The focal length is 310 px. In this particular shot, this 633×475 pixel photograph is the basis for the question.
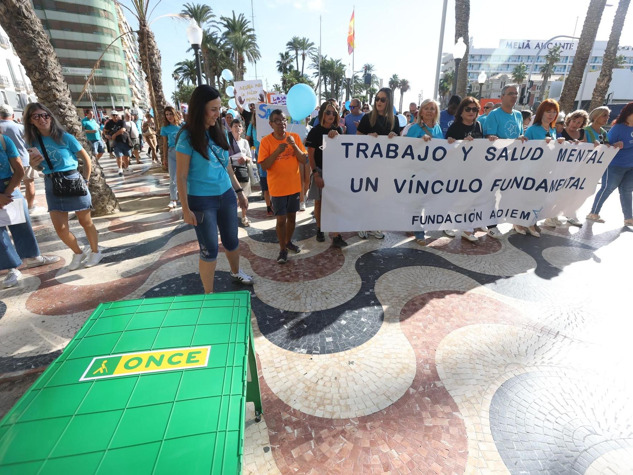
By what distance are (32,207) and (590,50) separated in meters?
16.9

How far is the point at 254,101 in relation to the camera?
33.9 ft

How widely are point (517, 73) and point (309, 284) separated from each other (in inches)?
2917

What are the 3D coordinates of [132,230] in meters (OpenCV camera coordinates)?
(-2.95, -0.11, 5.17)

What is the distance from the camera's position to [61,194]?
141 inches

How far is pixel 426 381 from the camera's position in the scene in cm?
205

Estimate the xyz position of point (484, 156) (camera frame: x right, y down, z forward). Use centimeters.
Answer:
(212, -102, 385)

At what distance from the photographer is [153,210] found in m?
6.35

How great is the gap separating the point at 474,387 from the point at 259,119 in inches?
246

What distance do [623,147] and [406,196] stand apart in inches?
144

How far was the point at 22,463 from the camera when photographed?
32.4 inches

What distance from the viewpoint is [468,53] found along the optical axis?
1250cm

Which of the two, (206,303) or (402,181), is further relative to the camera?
(402,181)

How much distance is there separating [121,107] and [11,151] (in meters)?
55.5

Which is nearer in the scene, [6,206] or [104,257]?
[6,206]

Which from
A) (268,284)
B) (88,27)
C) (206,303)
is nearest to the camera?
(206,303)

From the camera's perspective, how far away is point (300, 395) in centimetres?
199

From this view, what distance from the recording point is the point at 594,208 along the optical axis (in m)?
5.09

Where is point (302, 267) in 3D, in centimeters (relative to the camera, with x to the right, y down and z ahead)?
(-16, 36, 367)

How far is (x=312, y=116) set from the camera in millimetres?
12099

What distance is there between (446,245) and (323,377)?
2.87m

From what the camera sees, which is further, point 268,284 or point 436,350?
point 268,284

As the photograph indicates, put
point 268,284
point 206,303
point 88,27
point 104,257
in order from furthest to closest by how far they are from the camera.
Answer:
point 88,27 → point 104,257 → point 268,284 → point 206,303
